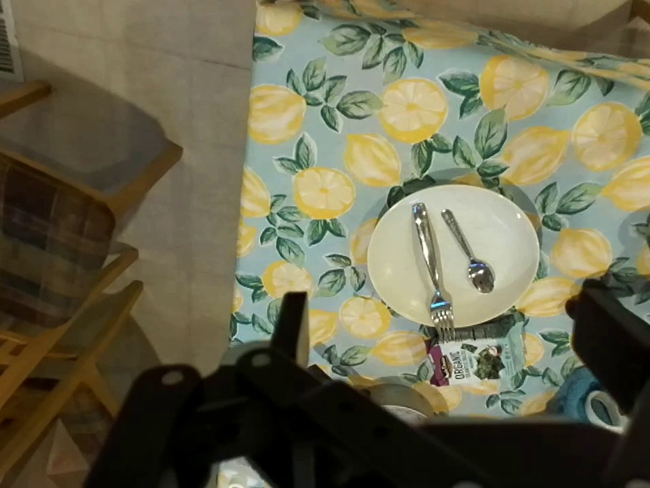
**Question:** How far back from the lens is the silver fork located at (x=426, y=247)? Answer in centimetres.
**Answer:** About 64.9 cm.

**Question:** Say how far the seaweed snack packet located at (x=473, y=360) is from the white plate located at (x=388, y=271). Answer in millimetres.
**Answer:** About 181 mm.

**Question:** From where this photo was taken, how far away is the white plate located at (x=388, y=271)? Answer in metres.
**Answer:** About 0.671 m.

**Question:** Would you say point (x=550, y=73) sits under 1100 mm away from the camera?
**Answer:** Yes.

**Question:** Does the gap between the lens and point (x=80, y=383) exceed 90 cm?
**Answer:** Yes.

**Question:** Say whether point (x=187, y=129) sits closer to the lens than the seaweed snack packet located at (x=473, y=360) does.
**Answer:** No.

